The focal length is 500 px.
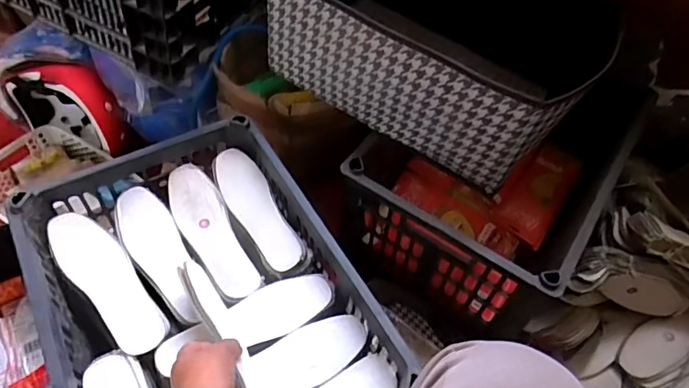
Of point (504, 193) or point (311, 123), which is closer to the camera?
point (311, 123)

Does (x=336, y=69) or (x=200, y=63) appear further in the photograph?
(x=200, y=63)

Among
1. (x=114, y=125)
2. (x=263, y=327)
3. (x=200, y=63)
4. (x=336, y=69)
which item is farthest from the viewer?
(x=114, y=125)

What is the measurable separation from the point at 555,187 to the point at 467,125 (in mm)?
423

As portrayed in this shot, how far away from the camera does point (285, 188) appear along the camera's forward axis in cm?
71.4

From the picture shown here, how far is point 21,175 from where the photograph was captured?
3.134 ft

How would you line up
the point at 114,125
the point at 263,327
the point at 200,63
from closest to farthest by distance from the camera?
the point at 263,327 < the point at 200,63 < the point at 114,125

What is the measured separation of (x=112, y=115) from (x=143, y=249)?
0.367 meters

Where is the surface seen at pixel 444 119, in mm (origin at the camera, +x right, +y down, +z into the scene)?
(132, -98, 659)

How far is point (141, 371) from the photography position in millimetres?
589

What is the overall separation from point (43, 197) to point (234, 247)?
0.258 meters

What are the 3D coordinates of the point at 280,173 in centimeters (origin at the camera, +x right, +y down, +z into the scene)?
(-9.2, -3.0, 71.7)

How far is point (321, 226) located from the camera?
2.150 ft

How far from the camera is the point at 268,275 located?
0.684 m

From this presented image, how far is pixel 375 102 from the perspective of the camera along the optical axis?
714 millimetres

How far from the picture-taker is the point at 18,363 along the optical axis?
748mm

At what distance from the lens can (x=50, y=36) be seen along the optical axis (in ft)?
3.080

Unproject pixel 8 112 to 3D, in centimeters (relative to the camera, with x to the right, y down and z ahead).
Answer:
(-67.7, -16.5, 100.6)

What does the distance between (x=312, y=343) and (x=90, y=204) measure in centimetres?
39.4

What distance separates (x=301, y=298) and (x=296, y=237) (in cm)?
9.1

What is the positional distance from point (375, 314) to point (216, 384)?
20.5 centimetres

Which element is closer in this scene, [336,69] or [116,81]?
[336,69]

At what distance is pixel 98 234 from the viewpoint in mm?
697
